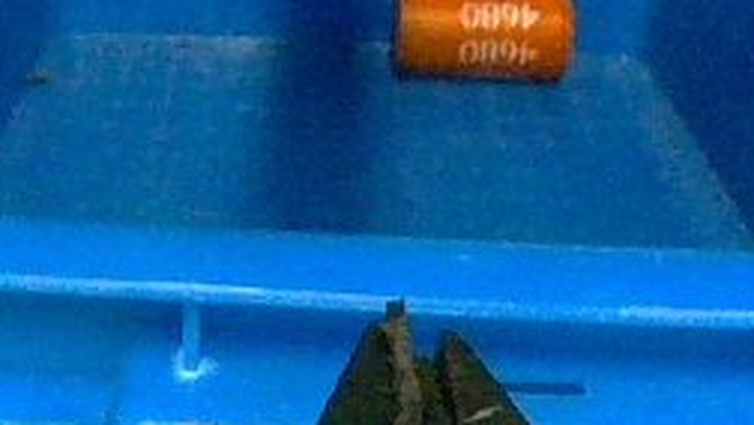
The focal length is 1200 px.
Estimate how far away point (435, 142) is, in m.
0.512
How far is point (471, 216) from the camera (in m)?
0.469
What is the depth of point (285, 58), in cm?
56.9
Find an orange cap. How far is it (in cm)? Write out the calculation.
Position in the image: (459, 31)
Edges: (397, 26), (573, 33)
Apparent span = sqrt((573 - 397)^2 + (33 - 26)^2) = 176 px
Physical span: about 7.9 cm
Distance from the camera = focal length * physical span / apparent span = 1200 * 7.9 / 176 = 53.9 cm
